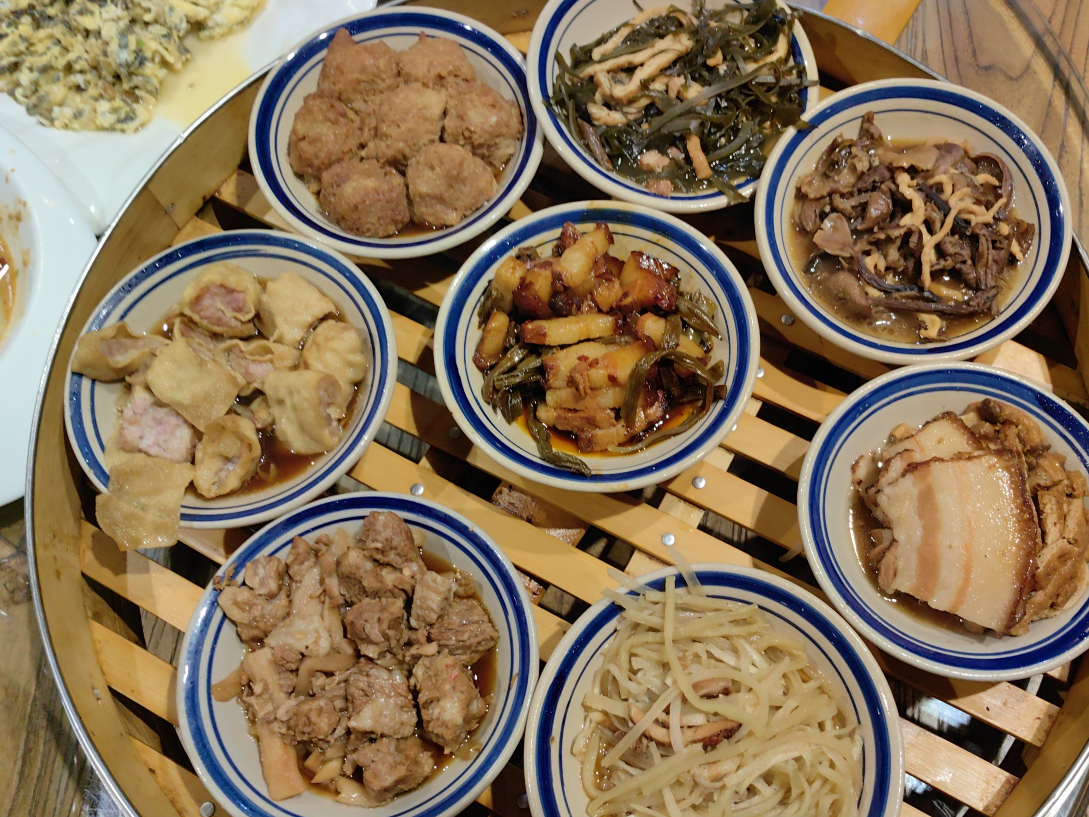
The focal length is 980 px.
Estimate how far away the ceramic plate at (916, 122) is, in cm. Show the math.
Edges: (754, 221), (1072, 221)
Real span ≈ 16.8 cm
Apparent span = 1072 - 754 = 318 px
Depth = focal length · real span / apparent span = 980 · 16.8 / 318 = 51.8 cm
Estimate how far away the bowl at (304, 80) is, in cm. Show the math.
Edges: (248, 134), (544, 135)
Real span ≈ 16.6 cm
Apparent span = √((544 - 248)² + (135 - 134)²) = 296 px
Depth = focal length · real span / apparent span = 980 · 16.6 / 296 = 55.0 cm
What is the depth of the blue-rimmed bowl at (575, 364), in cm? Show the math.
Edges: (434, 346), (758, 346)
Real span ≈ 16.7 cm
Apparent span = 758 - 434 = 324 px
Depth = focal length · real span / apparent span = 980 · 16.7 / 324 = 50.5 cm
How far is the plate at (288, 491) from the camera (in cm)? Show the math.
Edges: (66, 378), (396, 378)
Real span ≈ 16.7 cm
Apparent span = 396 - 66 = 330 px
Depth = focal length · real span / apparent span = 980 · 16.7 / 330 = 49.6 cm
